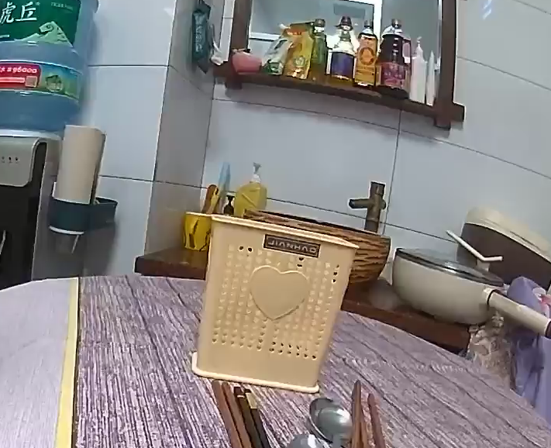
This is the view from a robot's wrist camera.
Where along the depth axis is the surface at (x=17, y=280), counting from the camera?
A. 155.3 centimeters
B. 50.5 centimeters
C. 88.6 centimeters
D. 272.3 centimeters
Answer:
C
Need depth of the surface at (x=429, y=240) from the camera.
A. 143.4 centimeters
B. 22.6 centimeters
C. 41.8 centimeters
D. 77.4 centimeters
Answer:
A
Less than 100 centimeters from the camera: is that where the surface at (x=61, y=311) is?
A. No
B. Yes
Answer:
B
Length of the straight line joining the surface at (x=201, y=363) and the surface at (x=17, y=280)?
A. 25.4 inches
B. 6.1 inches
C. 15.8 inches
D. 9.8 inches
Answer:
A
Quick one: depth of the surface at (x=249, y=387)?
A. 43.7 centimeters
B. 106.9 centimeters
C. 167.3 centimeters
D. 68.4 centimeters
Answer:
A
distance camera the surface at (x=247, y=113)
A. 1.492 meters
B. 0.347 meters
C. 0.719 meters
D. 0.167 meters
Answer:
A
